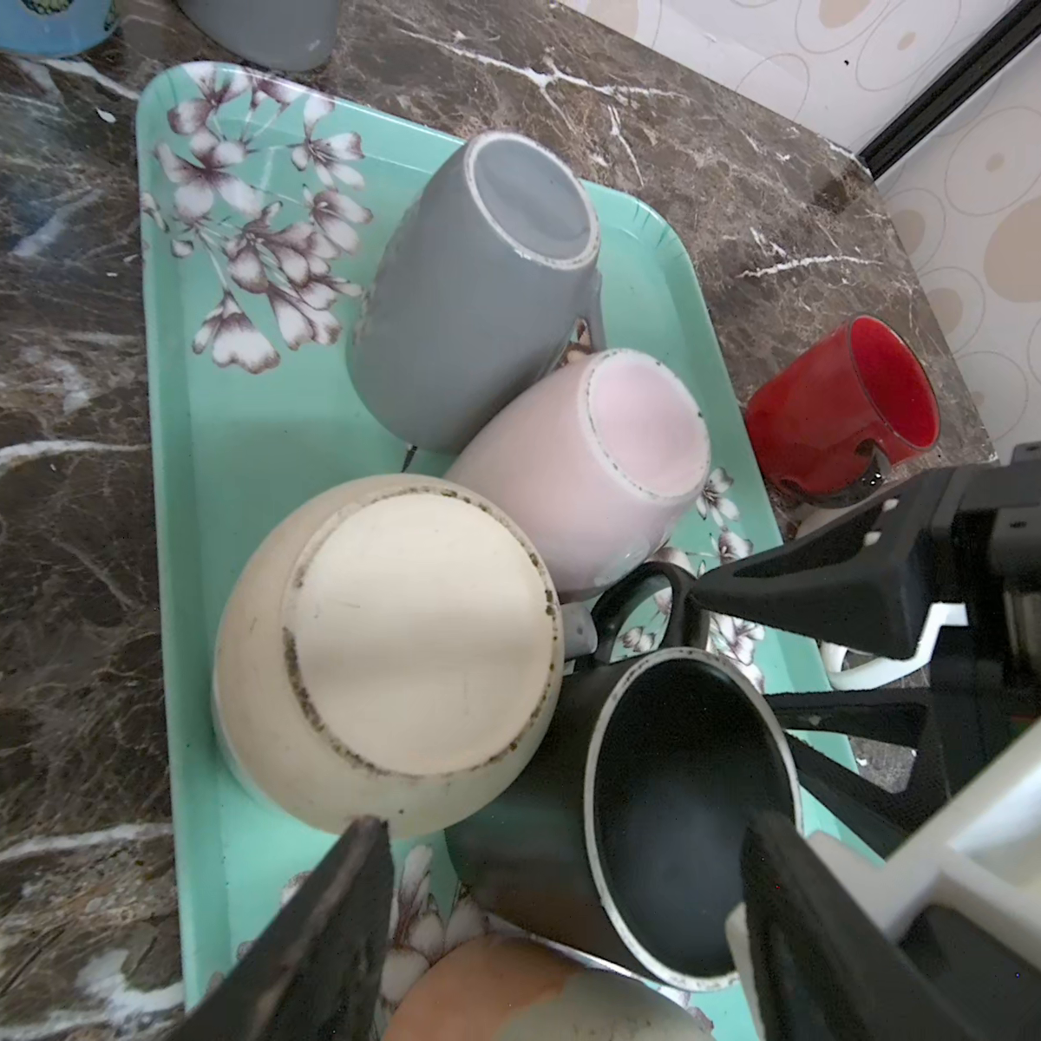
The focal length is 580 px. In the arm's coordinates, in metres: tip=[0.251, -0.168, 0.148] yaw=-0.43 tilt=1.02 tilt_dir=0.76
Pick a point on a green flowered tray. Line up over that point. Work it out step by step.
Green flowered tray: at (281, 179)
Going straight down, the gripper lands at: (454, 840)
Error right in the picture: about -0.074 m
Error up in the picture: about 0.252 m
Picture right, in the arm's axes = (cos(yaw), sin(yaw)) = (cos(-0.43), sin(-0.43)) = (0.909, -0.417)
Picture up, in the arm's axes = (-sin(yaw), cos(yaw)) = (0.417, 0.909)
Move = error right * picture right + error up * picture up = -0.074 * (0.909, -0.417) + 0.252 * (0.417, 0.909) = (0.038, 0.260) m
New position = tip + move = (0.251, -0.168) + (0.038, 0.260) = (0.289, 0.092) m
Distance to move = sqrt(0.038^2 + 0.260^2) = 0.263 m
Lined up before moving (within 0.02 m)? 0.263 >= 0.02, so no
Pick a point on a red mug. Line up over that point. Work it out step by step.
Red mug: at (842, 417)
Going straight down, the gripper lands at: (454, 840)
Error right in the picture: about 0.226 m
Error up in the picture: about 0.198 m
Picture right, in the arm's axes = (cos(yaw), sin(yaw)) = (cos(-0.43), sin(-0.43)) = (0.909, -0.417)
Picture up, in the arm's axes = (-sin(yaw), cos(yaw)) = (0.417, 0.909)
Move = error right * picture right + error up * picture up = 0.226 * (0.909, -0.417) + 0.198 * (0.417, 0.909) = (0.288, 0.086) m
New position = tip + move = (0.251, -0.168) + (0.288, 0.086) = (0.539, -0.082) m
Distance to move = sqrt(0.288^2 + 0.086^2) = 0.301 m
Lined up before moving (within 0.02 m)? 0.301 >= 0.02, so no
